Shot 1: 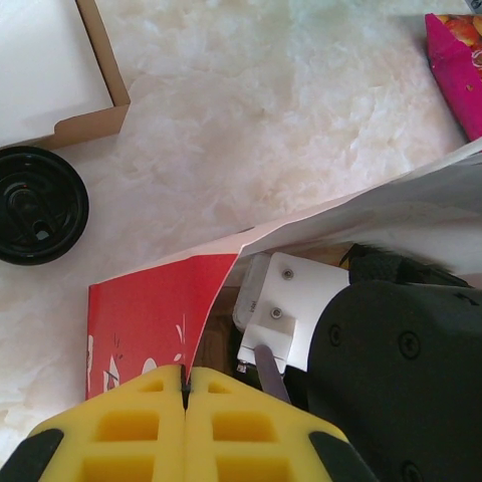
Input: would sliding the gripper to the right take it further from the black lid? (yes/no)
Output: Yes.
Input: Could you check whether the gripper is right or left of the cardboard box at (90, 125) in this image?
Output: Right.
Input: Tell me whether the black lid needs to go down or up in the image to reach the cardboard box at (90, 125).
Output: Up.
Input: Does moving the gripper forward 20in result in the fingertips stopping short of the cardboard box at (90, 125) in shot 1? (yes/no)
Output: No.
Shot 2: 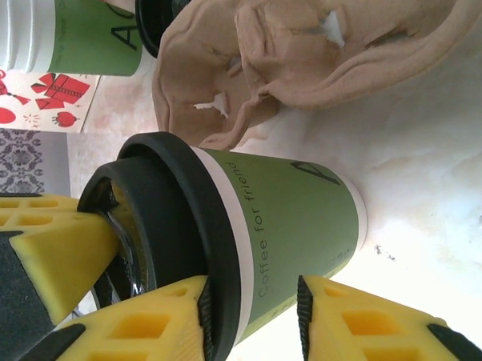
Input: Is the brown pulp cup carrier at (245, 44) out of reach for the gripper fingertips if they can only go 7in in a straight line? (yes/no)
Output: No.
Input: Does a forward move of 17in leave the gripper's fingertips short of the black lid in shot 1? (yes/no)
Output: No.
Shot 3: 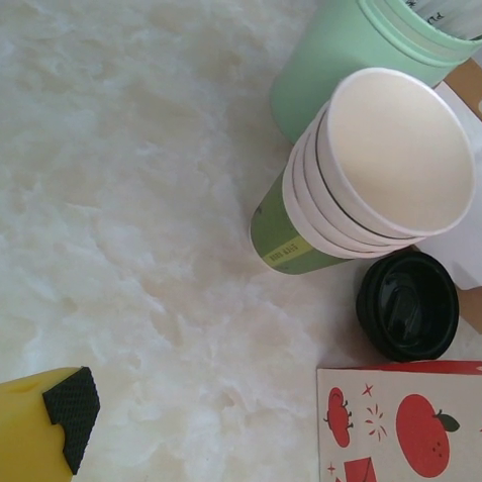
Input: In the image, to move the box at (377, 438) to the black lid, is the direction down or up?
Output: Up.
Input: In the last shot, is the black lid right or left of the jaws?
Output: Right.
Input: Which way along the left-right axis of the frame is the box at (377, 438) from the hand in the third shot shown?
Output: Right.
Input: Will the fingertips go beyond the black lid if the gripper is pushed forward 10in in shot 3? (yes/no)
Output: Yes.
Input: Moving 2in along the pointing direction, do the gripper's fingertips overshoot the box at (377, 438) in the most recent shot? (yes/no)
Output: No.
